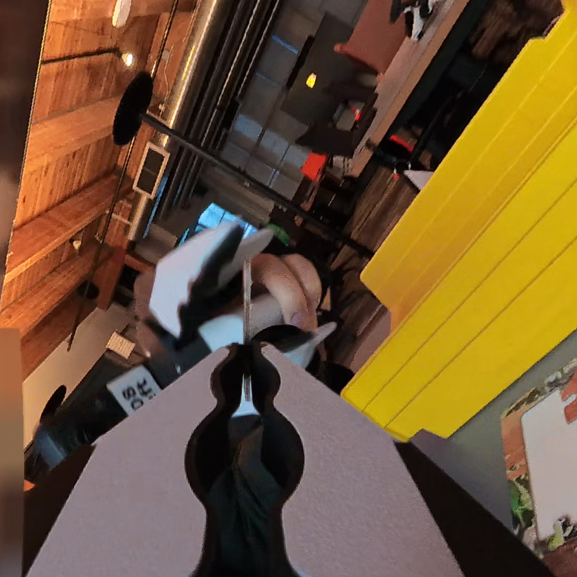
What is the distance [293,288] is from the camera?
28.1cm

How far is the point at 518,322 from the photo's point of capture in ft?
1.174

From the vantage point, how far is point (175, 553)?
6.7cm

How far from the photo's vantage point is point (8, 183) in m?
3.325

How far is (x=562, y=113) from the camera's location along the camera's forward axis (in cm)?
47.9

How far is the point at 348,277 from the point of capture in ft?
14.917

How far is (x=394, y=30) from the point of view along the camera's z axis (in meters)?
2.730

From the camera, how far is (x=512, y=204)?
0.319 metres

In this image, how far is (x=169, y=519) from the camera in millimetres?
73
